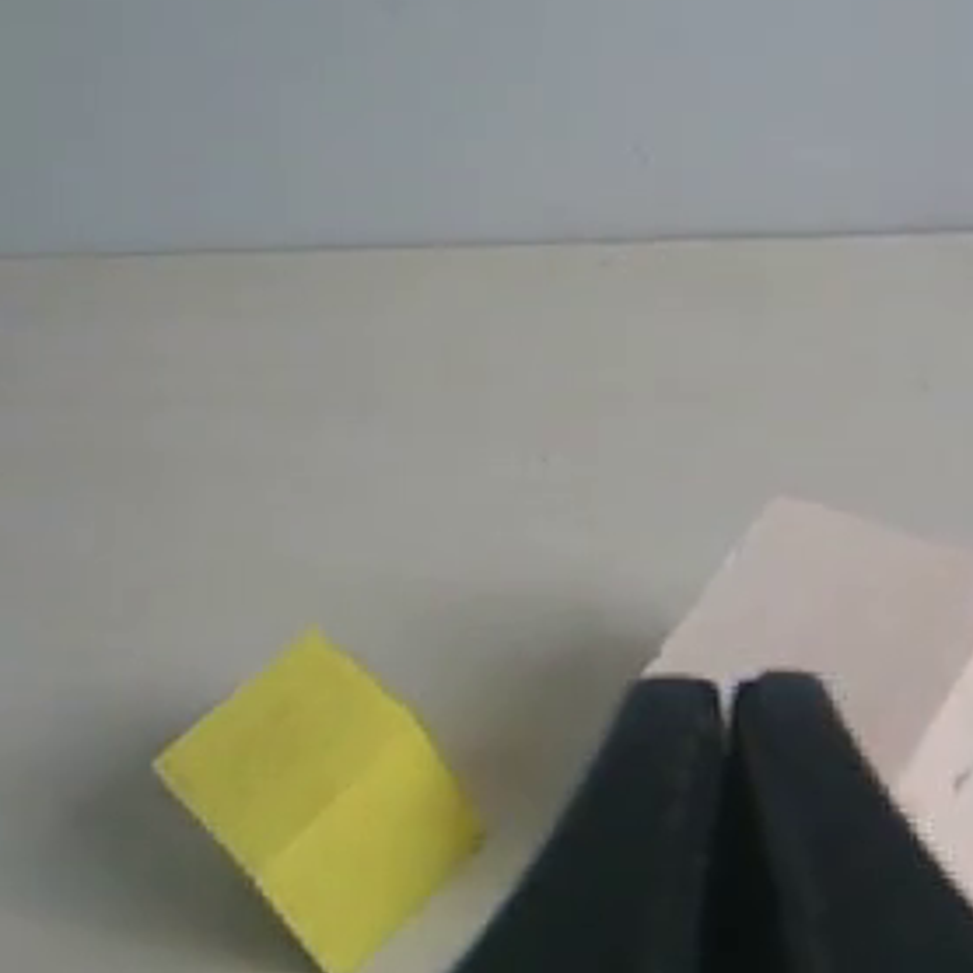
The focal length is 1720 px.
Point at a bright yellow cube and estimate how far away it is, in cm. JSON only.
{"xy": [309, 775], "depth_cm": 49.2}
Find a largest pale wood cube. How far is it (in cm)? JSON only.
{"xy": [915, 628], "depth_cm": 45.5}
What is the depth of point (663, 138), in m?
0.703
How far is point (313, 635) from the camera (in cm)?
53.4
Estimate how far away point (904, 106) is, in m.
0.657
